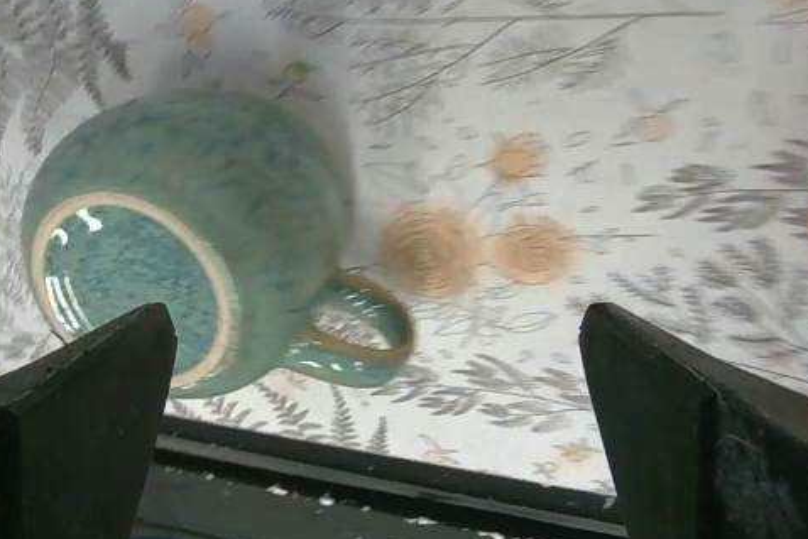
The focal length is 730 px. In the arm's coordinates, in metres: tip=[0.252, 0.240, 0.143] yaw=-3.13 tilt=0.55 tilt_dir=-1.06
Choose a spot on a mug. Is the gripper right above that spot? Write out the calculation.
Mug: at (186, 201)
Going straight down, the gripper lands at: (486, 143)
Offset right in the image ≈ -0.074 m
Offset up in the image ≈ 0.001 m
Image right, in the arm's axes = (cos(yaw), sin(yaw)) = (cos(-3.13), sin(-3.13)) = (-1.000, -0.012)
Image up, in the arm's axes = (-sin(yaw), cos(yaw)) = (0.012, -1.000)
Move = offset right · image right + offset up · image up = -0.074 · (-1.000, -0.012) + 0.001 · (0.012, -1.000) = (0.074, 0.000) m
Target = tip + move = (0.252, 0.240) + (0.074, 0.000) = (0.326, 0.240) m
Distance to move = √(0.074² + 0.000²) = 0.074 m
Lined up (within 0.02 m)? 0.074 ≥ 0.02, so no
